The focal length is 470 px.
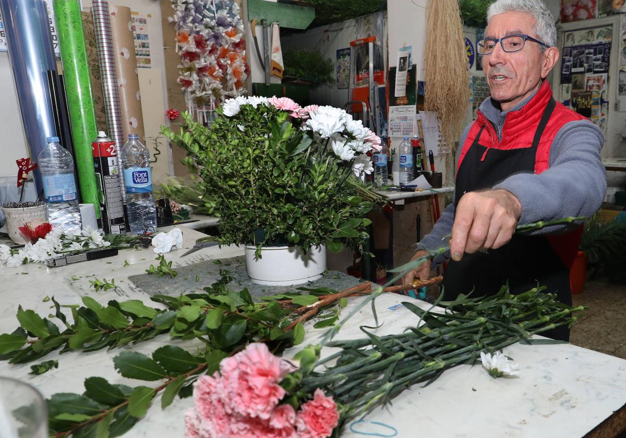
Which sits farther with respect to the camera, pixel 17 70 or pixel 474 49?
pixel 474 49

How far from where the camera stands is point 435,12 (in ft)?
12.0

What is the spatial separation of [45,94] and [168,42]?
57.6 inches

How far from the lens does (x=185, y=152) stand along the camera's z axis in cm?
344

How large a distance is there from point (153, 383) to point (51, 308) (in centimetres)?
52

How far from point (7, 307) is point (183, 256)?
53 centimetres

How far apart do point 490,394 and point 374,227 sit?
114 inches

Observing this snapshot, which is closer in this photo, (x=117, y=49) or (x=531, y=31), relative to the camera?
(x=531, y=31)

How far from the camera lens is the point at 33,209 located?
178 centimetres

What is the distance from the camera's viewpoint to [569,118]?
4.99 feet

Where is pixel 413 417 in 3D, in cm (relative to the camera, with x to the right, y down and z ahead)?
(14, 28, 65)

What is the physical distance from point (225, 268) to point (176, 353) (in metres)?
0.73

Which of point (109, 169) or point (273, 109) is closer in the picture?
point (273, 109)

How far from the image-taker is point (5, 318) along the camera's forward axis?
1.08 metres

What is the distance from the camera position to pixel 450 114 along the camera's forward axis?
12.8 feet

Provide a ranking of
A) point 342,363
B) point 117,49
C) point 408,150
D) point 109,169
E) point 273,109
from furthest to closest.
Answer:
point 408,150, point 117,49, point 109,169, point 273,109, point 342,363

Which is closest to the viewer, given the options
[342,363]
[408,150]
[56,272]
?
[342,363]

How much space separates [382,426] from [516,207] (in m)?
0.45

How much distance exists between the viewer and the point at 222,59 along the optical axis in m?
3.50

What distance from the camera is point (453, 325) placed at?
0.81 metres

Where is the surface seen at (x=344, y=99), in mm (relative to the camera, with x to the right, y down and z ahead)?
(363, -1371, 5359)

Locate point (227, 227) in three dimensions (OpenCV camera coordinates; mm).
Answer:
(-217, 22, 1186)

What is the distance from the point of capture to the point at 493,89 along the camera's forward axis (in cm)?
171
